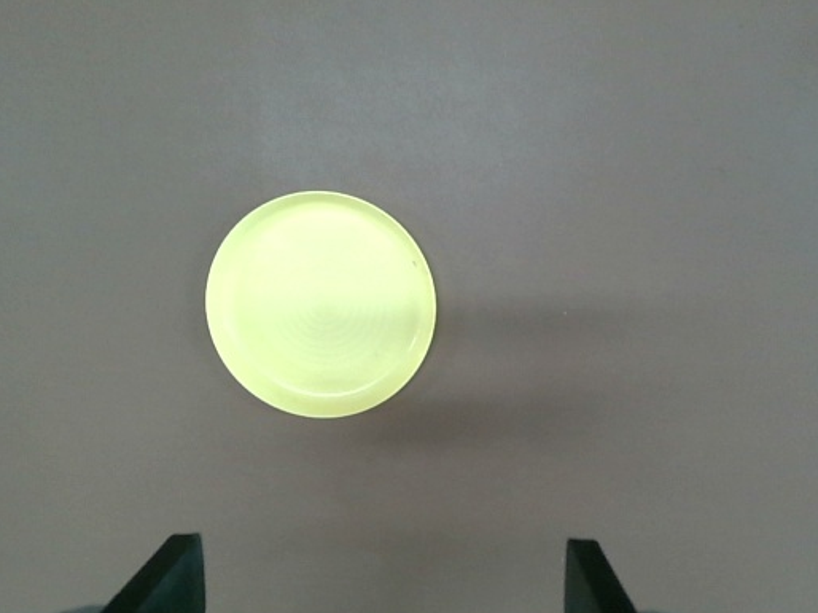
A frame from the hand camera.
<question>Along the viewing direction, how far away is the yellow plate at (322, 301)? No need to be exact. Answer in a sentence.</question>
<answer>Looking through the camera, the yellow plate at (322, 301) is about 51 centimeters away.</answer>
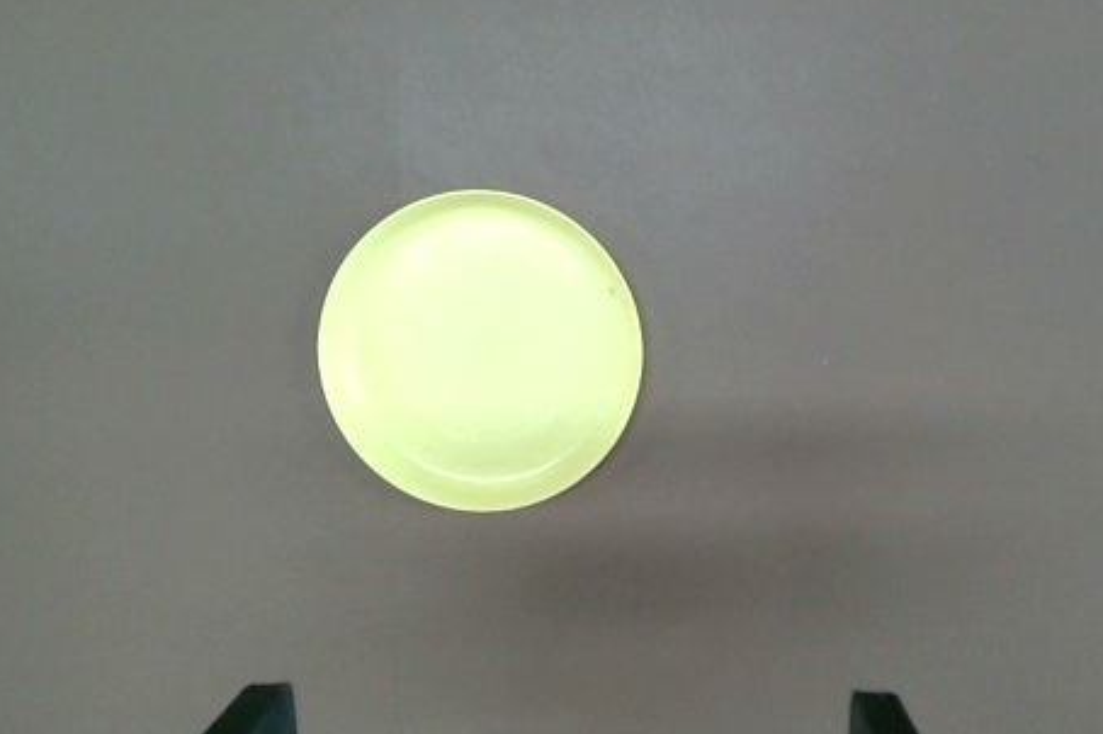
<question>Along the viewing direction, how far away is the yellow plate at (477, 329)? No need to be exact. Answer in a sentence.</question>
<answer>Looking through the camera, the yellow plate at (477, 329) is about 55 centimeters away.</answer>
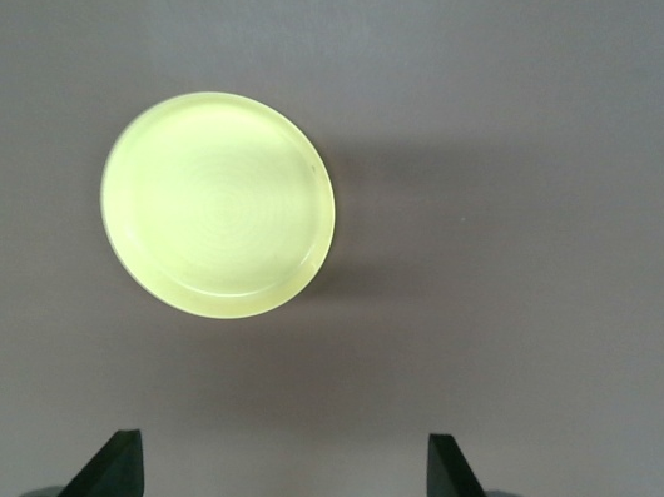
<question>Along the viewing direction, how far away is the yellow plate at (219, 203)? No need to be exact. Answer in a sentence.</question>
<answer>Looking through the camera, the yellow plate at (219, 203) is about 40 centimeters away.</answer>
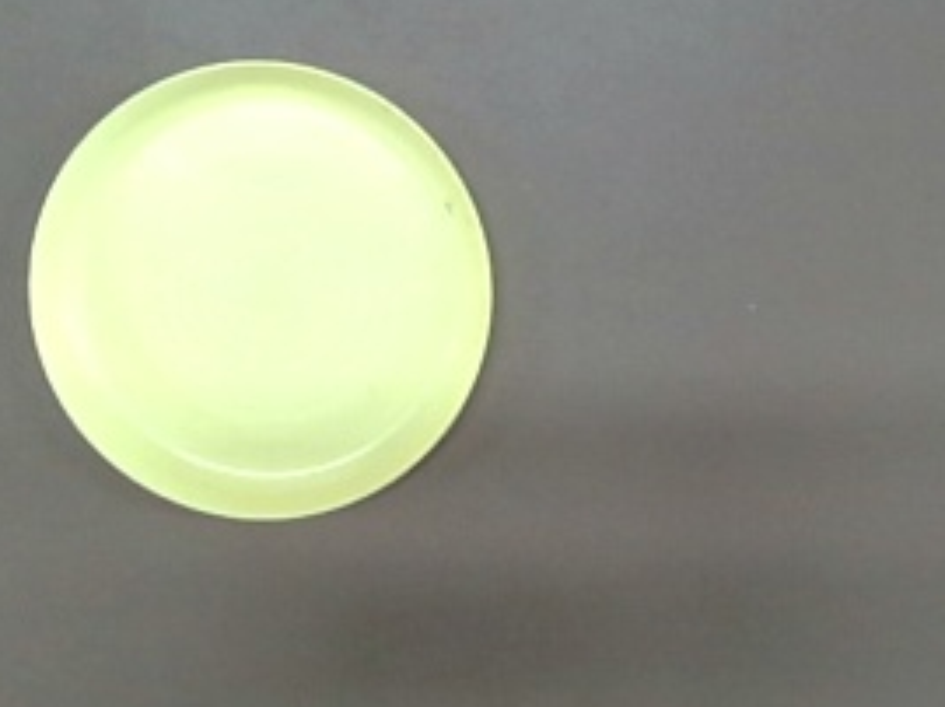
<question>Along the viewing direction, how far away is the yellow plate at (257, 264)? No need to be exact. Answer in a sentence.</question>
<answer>Looking through the camera, the yellow plate at (257, 264) is about 56 centimeters away.</answer>
